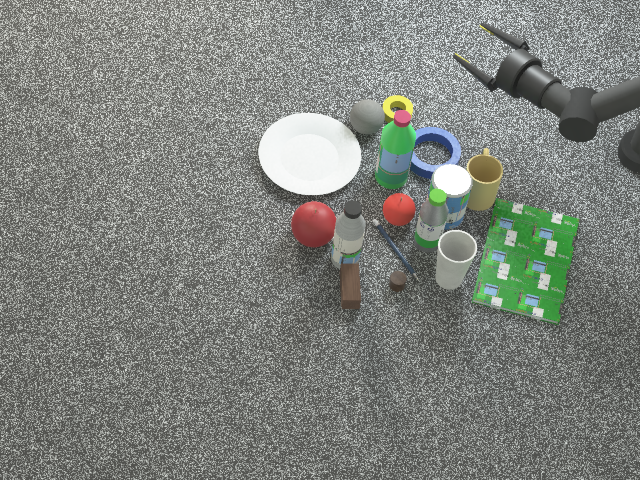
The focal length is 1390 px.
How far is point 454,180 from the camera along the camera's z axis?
2.49 metres

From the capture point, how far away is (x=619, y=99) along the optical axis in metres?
2.38

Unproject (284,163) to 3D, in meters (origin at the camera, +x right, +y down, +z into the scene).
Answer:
(-0.067, -0.144, 2.614)

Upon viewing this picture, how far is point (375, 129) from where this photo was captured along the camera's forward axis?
8.650 feet

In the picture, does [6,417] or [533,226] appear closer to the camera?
[6,417]

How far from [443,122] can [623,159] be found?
0.35 m

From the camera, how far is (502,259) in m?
2.52

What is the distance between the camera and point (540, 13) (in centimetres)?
287.7

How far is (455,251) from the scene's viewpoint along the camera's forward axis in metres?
2.47

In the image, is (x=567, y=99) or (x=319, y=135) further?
(x=319, y=135)

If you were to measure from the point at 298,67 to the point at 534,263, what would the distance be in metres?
0.62

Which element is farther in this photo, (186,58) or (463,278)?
(186,58)

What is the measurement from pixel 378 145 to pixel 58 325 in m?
0.70

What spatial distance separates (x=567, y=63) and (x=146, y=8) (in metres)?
0.86

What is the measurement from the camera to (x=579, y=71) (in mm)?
2797

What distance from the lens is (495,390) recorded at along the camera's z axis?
7.820 feet

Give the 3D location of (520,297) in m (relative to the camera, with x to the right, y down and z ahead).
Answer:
(0.357, 0.102, 2.478)
